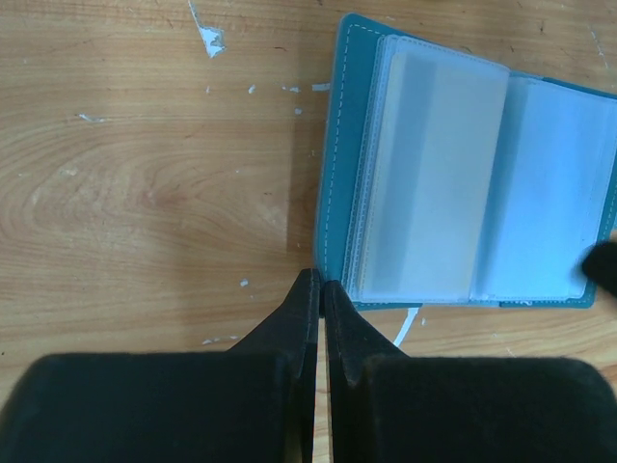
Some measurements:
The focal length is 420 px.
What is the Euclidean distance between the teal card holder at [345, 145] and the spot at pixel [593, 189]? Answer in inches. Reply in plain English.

Measured in 3D, the distance from the teal card holder at [345, 145] to the spot at pixel [593, 189] is 5.0 in.

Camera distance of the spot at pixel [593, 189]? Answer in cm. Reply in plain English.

The spot at pixel [593, 189] has a depth from the camera of 18.7 cm.

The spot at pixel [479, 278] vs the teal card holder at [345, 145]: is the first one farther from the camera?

Yes

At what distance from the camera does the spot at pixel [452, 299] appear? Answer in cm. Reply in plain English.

The depth of the spot at pixel [452, 299] is 17.0 cm.

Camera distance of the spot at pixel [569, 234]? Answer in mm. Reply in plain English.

In this image, the depth of the spot at pixel [569, 234] is roughly 188 mm.

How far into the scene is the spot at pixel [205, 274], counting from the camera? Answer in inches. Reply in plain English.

Looking through the camera, the spot at pixel [205, 274] is about 6.0 in away.

